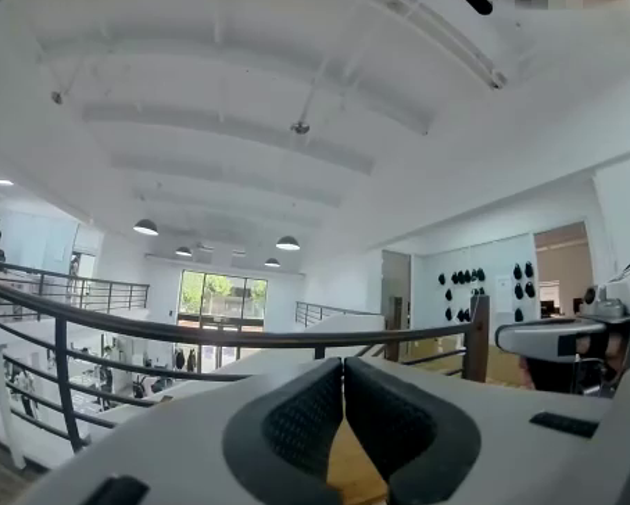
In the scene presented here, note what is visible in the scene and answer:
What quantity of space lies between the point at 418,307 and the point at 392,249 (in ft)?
5.322

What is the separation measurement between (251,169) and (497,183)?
4350 millimetres

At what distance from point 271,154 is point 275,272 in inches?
167.98

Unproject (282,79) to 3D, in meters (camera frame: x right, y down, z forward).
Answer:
(-0.409, -1.938, 1.982)

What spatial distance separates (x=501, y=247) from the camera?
287.2cm

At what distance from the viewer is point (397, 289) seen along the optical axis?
433.2 cm

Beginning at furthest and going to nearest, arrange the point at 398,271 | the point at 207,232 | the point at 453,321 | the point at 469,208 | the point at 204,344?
the point at 207,232 > the point at 398,271 > the point at 453,321 > the point at 469,208 > the point at 204,344

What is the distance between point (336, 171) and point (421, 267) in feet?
9.774

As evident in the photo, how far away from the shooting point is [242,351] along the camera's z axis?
7.303 metres

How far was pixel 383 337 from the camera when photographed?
3.875 ft

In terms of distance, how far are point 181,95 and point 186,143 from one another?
1.183 meters

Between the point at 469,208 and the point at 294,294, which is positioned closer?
the point at 469,208

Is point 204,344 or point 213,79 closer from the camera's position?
point 204,344

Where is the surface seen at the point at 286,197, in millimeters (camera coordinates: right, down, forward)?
(-725, -1377, 5194)

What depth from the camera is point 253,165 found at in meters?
4.200

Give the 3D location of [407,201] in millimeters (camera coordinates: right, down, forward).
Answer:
(1395, -785, 2958)

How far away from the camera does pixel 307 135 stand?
324.5cm

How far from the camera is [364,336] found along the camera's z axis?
1148 millimetres

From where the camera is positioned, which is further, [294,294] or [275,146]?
[294,294]

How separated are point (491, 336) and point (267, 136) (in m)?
5.257

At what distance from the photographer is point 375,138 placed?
10.177ft

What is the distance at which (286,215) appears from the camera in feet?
19.684

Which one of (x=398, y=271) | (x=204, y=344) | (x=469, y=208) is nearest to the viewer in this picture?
(x=204, y=344)
